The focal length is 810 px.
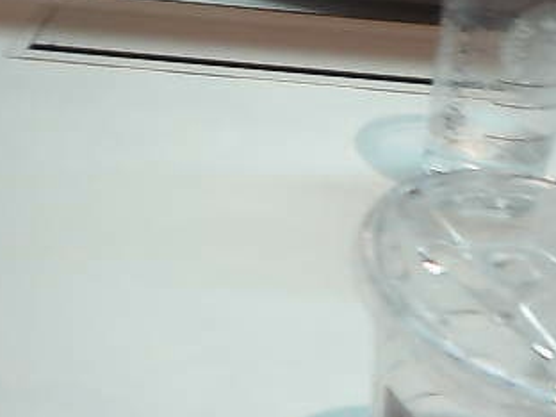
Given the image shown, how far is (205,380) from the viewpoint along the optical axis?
1.076 ft

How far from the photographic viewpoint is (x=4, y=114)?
50.1 centimetres

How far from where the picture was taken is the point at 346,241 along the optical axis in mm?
419

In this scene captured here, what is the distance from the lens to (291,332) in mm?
357

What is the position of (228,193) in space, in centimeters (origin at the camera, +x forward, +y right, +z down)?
(44.9, -2.7, -0.8)

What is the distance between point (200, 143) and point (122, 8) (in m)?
0.249

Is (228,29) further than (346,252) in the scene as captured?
Yes

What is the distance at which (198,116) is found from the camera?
52.6cm

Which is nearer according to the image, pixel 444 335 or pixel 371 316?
pixel 444 335

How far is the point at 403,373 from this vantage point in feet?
0.631

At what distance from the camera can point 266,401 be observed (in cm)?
32.1

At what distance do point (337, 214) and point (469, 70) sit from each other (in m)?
0.103

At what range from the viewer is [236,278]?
0.384 m

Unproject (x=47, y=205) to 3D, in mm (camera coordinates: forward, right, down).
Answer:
(422, -120, -2)

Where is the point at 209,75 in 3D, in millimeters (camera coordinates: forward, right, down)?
(582, -50, -97)

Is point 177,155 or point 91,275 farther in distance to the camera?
point 177,155

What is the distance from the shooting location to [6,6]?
65.9cm

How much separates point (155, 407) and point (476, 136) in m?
0.221

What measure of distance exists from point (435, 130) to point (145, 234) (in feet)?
0.558

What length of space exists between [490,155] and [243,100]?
0.620ft

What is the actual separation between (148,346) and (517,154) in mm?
219

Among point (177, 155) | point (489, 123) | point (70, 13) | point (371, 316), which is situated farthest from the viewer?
point (70, 13)

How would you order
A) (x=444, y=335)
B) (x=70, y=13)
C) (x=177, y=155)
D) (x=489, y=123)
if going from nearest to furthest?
(x=444, y=335) → (x=489, y=123) → (x=177, y=155) → (x=70, y=13)
